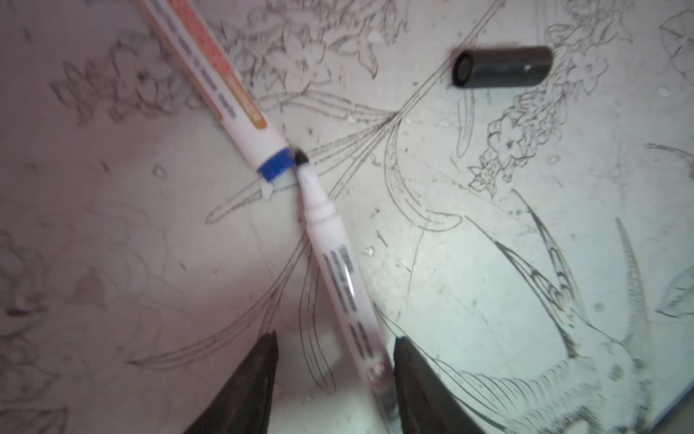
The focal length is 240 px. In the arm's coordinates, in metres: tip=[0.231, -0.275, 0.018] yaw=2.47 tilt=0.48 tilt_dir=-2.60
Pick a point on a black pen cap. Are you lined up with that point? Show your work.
Black pen cap: at (497, 67)
Where the gripper would land: (329, 345)
Gap right in the picture: about 0.062 m
Gap up in the picture: about 0.103 m
Picture right, in the arm's axes = (cos(yaw), sin(yaw)) = (cos(2.47), sin(2.47)) = (-0.783, 0.622)
Picture up, in the arm's axes = (-sin(yaw), cos(yaw)) = (-0.622, -0.783)
Move = gap right * picture right + gap up * picture up = 0.062 * (-0.783, 0.622) + 0.103 * (-0.622, -0.783) = (-0.113, -0.042) m
Goal = tip + move = (0.231, -0.275) + (-0.113, -0.042) = (0.118, -0.317) m
Distance to move = sqrt((-0.113)^2 + (-0.042)^2) = 0.121 m
Lined up (within 0.02 m)? 0.121 >= 0.02, so no
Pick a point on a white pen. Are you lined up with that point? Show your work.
White pen: at (326, 229)
Where the gripper would land: (329, 345)
Gap right in the picture: about -0.003 m
Gap up in the picture: about 0.045 m
Picture right, in the arm's axes = (cos(yaw), sin(yaw)) = (cos(2.47), sin(2.47)) = (-0.783, 0.622)
Picture up, in the arm's axes = (-sin(yaw), cos(yaw)) = (-0.622, -0.783)
Move = gap right * picture right + gap up * picture up = -0.003 * (-0.783, 0.622) + 0.045 * (-0.622, -0.783) = (-0.026, -0.037) m
Goal = tip + move = (0.231, -0.275) + (-0.026, -0.037) = (0.205, -0.312) m
Distance to move = sqrt((-0.026)^2 + (-0.037)^2) = 0.045 m
Lined up (within 0.02 m)? 0.045 >= 0.02, so no
